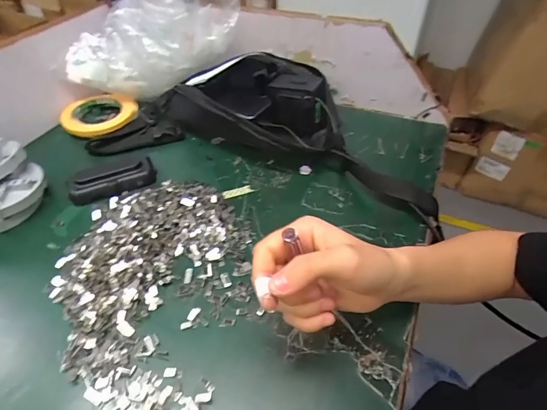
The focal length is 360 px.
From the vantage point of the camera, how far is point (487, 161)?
4.556 feet

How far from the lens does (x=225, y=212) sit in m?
0.43

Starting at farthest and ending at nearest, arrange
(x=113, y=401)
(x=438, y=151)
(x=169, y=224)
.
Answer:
(x=438, y=151) → (x=169, y=224) → (x=113, y=401)

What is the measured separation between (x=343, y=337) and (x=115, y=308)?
21.5 cm

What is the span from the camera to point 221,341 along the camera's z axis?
32.5 centimetres

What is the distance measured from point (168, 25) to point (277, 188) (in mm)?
301

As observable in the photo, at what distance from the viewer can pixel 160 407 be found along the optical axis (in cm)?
28.7

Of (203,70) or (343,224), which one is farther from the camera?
(203,70)

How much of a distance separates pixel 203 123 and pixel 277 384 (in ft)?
1.17

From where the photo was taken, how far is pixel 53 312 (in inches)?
13.61

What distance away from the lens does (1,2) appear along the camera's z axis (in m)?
1.96

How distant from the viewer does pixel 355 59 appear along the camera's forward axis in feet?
1.81

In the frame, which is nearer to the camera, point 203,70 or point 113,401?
point 113,401

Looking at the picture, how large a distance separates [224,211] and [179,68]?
0.861 feet

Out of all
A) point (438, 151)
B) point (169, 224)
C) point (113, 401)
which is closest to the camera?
point (113, 401)

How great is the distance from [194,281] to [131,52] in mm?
384

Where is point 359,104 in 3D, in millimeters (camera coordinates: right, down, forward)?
(141, -165, 593)

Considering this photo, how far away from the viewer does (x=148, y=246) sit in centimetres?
38.5

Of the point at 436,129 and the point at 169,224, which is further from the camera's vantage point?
the point at 436,129

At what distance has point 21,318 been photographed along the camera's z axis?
344mm

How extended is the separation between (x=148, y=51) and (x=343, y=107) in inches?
12.34

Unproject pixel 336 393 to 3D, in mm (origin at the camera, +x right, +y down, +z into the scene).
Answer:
(52, 154, 294)

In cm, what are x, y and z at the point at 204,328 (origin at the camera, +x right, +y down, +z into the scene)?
(-6.4, 11.4, 33.3)
